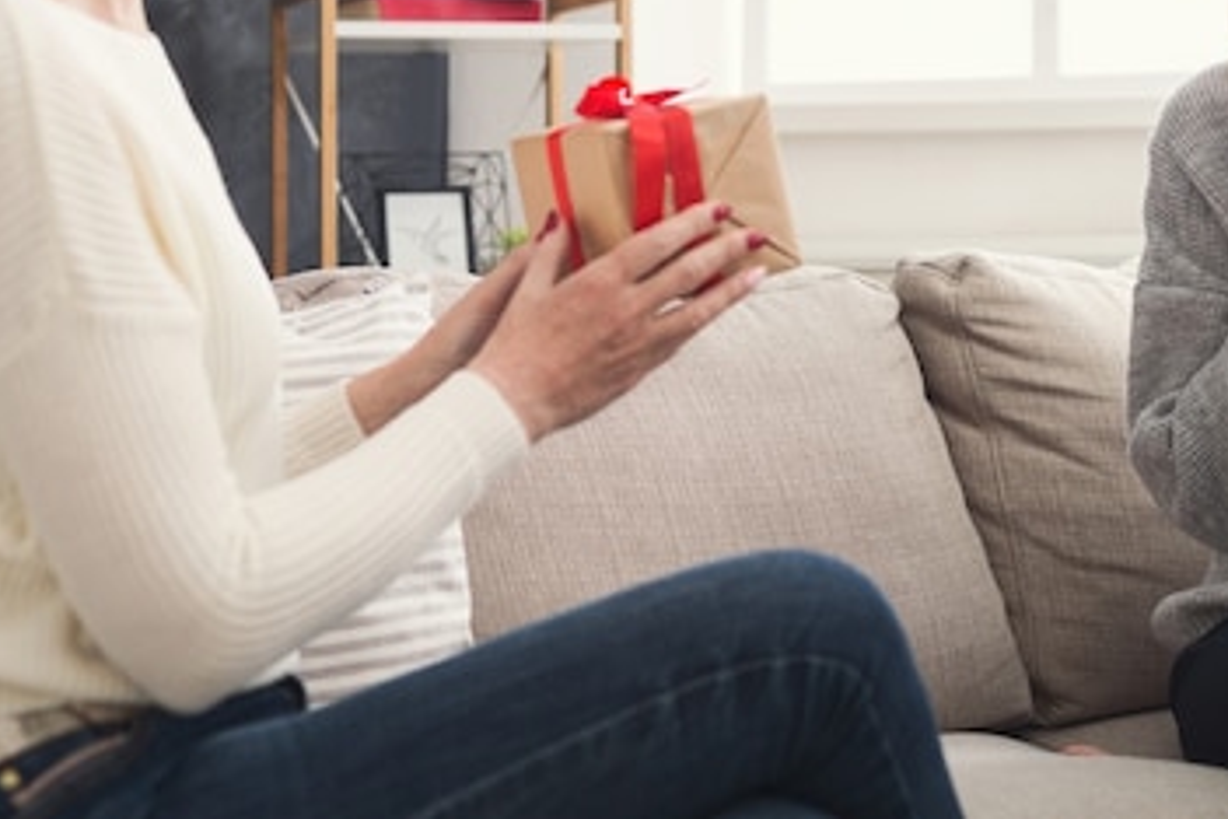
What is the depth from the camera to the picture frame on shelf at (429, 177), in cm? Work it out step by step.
Edge pixels: (346, 208), (515, 208)
Real size parallel to the image plane ≈ 26.5 cm
Apparent size = 515 - 346 = 169 px
Focal length ≈ 2790 px
Distance = focal length * real size / apparent size = 2790 * 26.5 / 169 = 437.5 cm
